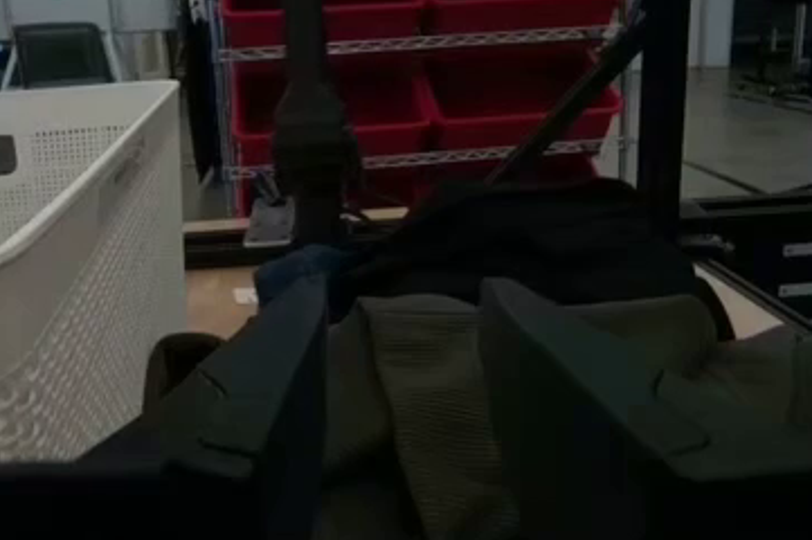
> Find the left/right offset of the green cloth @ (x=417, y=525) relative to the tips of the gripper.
Around 11 millimetres right.
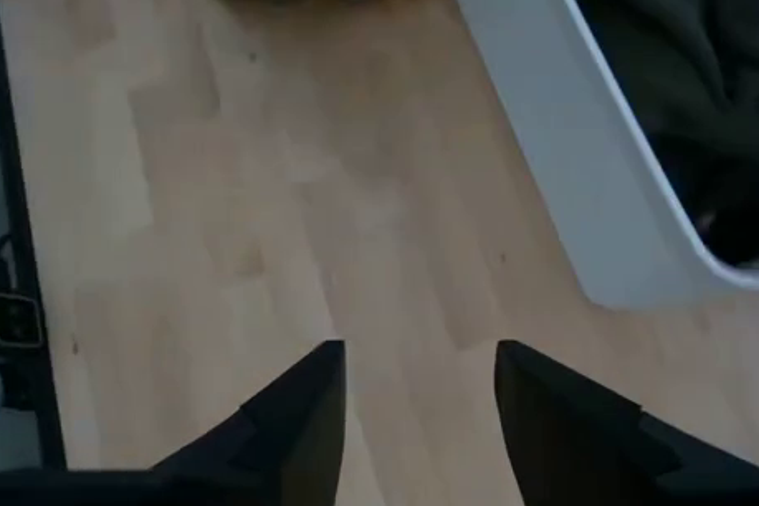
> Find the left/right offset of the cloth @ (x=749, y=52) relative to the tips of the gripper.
Around 149 millimetres right.
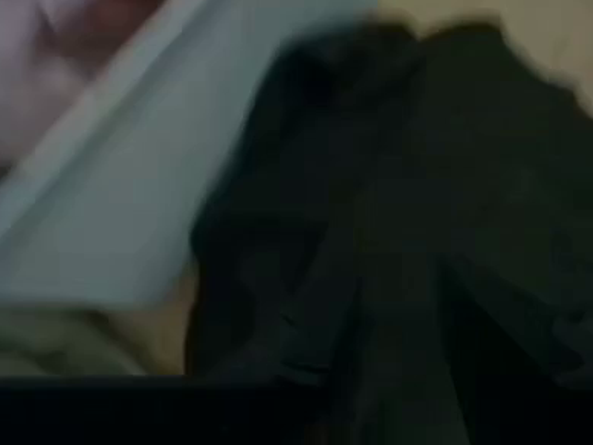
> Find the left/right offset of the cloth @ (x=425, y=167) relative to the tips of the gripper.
Around 27 millimetres right.
